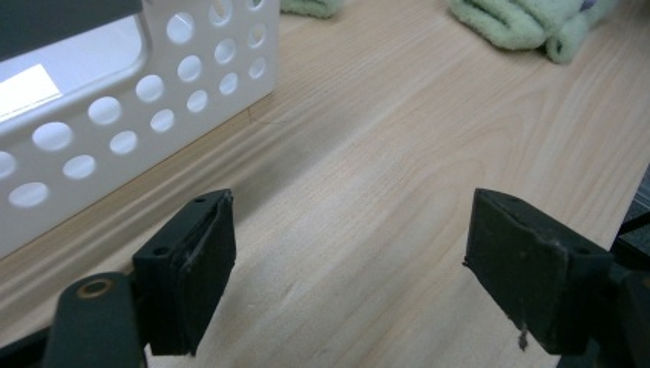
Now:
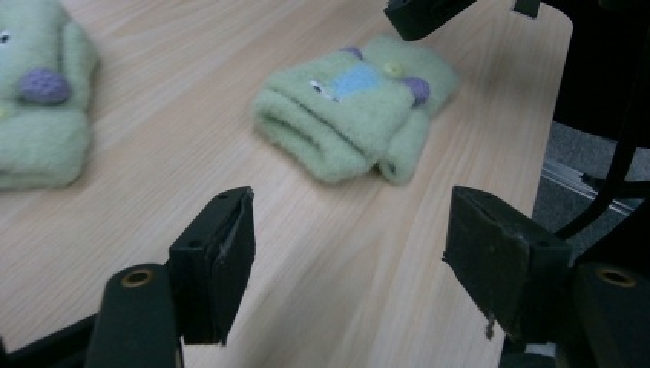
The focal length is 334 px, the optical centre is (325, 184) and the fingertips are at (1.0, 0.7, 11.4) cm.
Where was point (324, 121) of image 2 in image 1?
[513, 1]
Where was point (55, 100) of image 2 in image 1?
out of view
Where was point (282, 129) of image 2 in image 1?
[475, 9]
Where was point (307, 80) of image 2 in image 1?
out of view
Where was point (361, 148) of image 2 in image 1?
[542, 21]
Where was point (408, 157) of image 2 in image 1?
[575, 39]
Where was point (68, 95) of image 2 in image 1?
out of view
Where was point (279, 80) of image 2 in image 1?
out of view
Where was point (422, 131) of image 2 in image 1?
[583, 31]
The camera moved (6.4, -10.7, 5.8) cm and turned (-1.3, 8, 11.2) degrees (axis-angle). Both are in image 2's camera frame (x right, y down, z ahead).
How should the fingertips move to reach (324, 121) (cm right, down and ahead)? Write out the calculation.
In image 1: (513, 1)
Lens distortion: small
Corrected for the turn = (513, 1) rotated by (1.3, -8, -11.2) degrees = (421, -25)
Disparity in y = -25 - 121 = -146 px
Pixels from centre = -25 - 184 = -209 px
Depth = (focal length × move down - pixels from centre × move ahead) / disparity = (334 × (-10.7) - (-209) × 5.8) / (-146) = (-3573.8 - (-1212.2)) / (-146) = -2361.6 / (-146) = 16.2 cm
Right of the camera = (x - centre x) × depth / focal length = (324 - 325) × 16.2 / 334 = 0.0 cm
Down from the camera = (y - centre y) × depth / focal length = (121 - 184) × 16.2 / 334 = -3.1 cm
Offset = (right, down, depth) - fingertips = (0.0, -3.1, 16.2) - (1.0, 0.7, 11.4) = (-1.0, -3.8, 4.8) cm
Between the fingers? no
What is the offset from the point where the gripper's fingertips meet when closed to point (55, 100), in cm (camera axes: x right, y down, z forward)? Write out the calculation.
In image 1: out of view, so can't triangulate
Depth by eye ≈ 14.5 cm
Right of the camera = (x - centre x) × depth / focal length = (55 - 325) × 14.5 / 334 = -11.7 cm
Down from the camera = (y - centre y) × depth / focal length = (100 - 184) × 14.5 / 334 = -3.6 cm
Offset = (right, down, depth) - fingertips = (-11.7, -3.6, 14.5) - (1.0, 0.7, 11.4) = (-12.7, -4.3, 3.1) cm
Between the fingers? no
